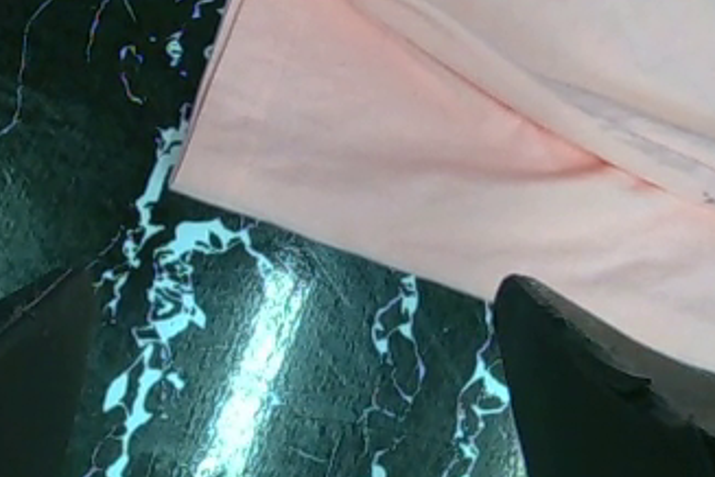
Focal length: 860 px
Q1. how far from the cloth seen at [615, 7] are the gripper tips right now
Answer in cm.
A1. 29.1 centimetres

